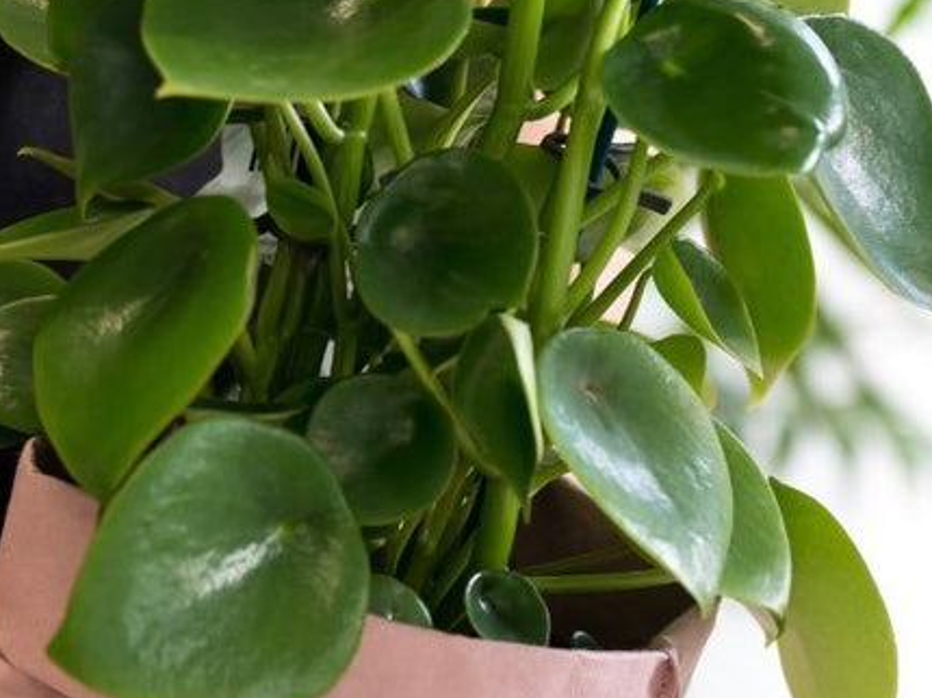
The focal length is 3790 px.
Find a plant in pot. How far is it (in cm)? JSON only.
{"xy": [393, 363], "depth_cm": 73.2}
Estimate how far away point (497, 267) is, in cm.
68.2
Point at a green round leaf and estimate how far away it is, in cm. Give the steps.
Position in the image: (298, 16)
Endpoints: (144, 20), (471, 11)
Size in the image = √((471 - 144)² + (20 - 11)²) = 327 px
Actual size ≈ 5.8 cm
Depth = focal length · actual size / size in the image = 3790 · 5.8 / 327 = 67.2 cm
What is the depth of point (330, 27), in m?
0.67
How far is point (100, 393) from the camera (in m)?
0.69
